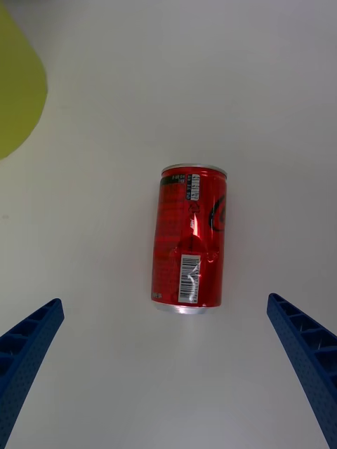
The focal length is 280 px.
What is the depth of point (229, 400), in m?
0.214
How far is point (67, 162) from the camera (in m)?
0.272
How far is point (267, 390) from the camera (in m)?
0.210
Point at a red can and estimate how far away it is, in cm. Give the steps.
Pixel: (187, 265)
Edge pixels: (185, 313), (193, 165)
Apparent size = √((193 - 185)² + (313 - 165)²) = 148 px
Real size ≈ 10.3 cm
Depth = focal length × real size / apparent size = 280 × 10.3 / 148 = 19.5 cm
